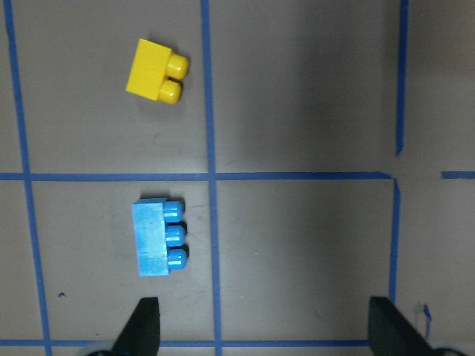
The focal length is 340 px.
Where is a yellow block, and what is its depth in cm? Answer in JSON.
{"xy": [156, 64], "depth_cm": 39.5}
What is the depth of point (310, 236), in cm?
45.8
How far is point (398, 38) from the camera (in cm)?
41.9
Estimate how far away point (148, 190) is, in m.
0.450
